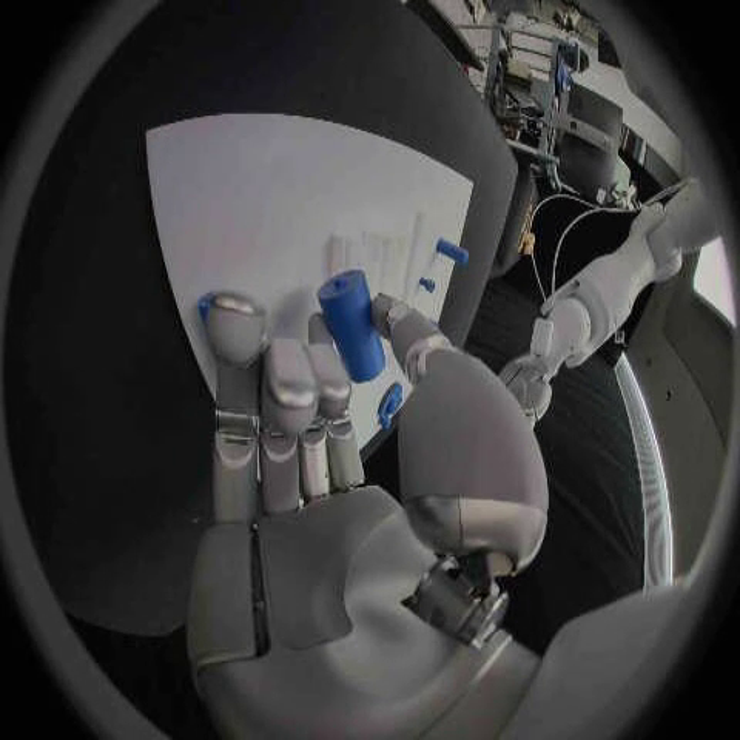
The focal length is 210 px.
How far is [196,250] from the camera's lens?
0.081m

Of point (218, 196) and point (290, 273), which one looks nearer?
point (218, 196)

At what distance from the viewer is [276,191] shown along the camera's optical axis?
99mm

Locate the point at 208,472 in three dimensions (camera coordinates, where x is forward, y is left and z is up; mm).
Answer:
(147, 140, -75)

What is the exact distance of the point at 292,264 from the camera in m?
0.131

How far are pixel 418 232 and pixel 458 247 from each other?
0.063 meters

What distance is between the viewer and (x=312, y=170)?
0.106 m

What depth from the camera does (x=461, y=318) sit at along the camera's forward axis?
55.8 cm

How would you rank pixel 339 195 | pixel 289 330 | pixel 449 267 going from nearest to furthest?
1. pixel 339 195
2. pixel 289 330
3. pixel 449 267

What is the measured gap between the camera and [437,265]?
0.915 feet

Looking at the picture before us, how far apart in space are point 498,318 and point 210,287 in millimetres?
2165

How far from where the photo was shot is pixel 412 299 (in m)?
0.266

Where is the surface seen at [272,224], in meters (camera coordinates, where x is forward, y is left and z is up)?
(0.107, 0.056, 0.070)

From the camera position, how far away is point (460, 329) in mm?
600

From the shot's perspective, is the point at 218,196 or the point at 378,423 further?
the point at 378,423

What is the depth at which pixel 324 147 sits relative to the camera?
0.102 metres

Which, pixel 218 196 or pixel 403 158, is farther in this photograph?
pixel 403 158

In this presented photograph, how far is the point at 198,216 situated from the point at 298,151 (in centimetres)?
6.4

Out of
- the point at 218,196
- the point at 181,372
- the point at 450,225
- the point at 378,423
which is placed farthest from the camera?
the point at 378,423

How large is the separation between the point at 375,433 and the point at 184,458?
1.168 feet

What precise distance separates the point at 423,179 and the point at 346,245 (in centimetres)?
11.6

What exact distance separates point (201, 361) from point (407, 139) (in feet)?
0.729

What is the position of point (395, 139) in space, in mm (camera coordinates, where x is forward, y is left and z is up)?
(135, -27, 157)
